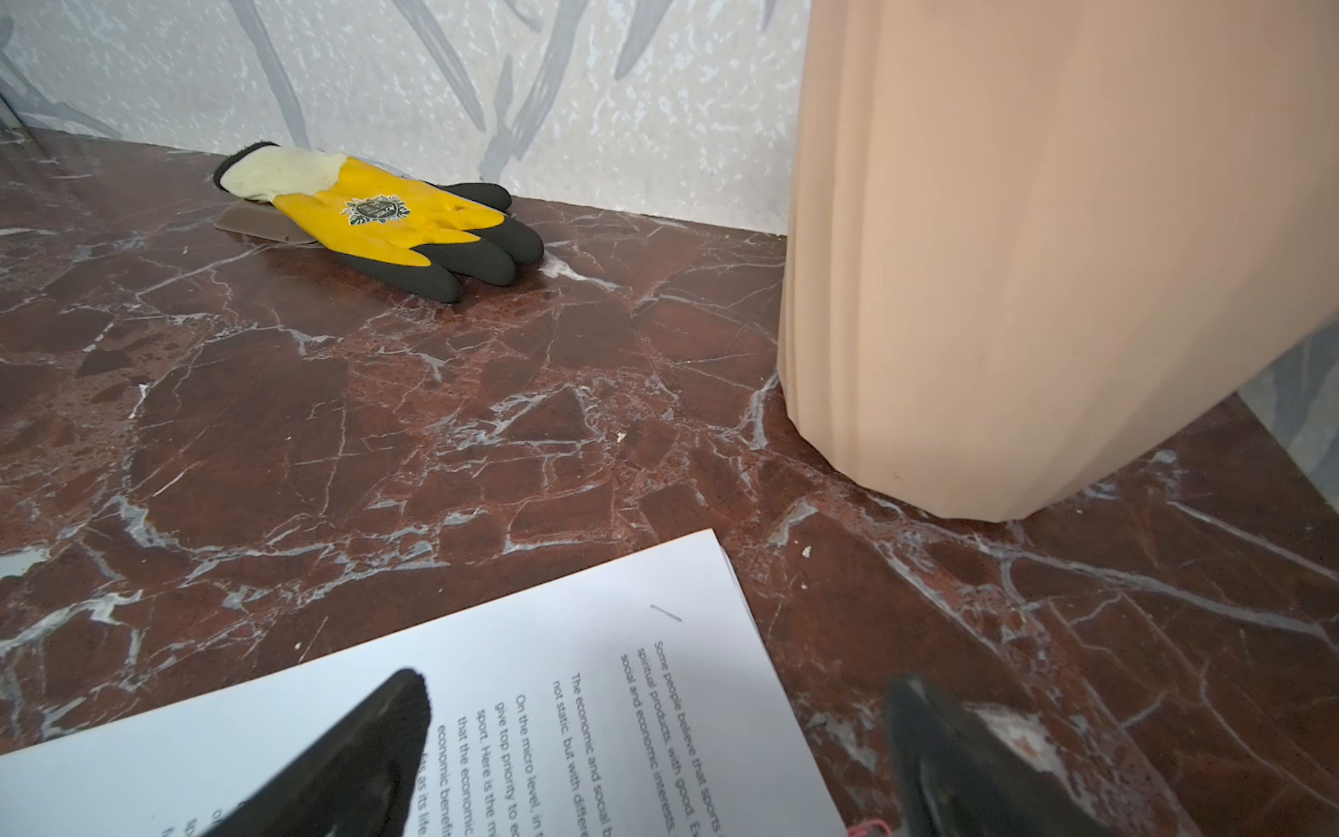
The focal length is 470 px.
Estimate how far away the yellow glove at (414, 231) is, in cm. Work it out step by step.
Physical size ~ 23.1 cm
Edges: (244, 198), (541, 257)
Apparent size = sqrt((541 - 244)**2 + (257 - 198)**2) = 303 px
Distance = focal length * physical size / apparent size = 470 * 23.1 / 303 = 35.8 cm
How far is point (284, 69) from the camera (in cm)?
43.8
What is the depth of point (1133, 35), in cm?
9.0
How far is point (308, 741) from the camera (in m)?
0.153
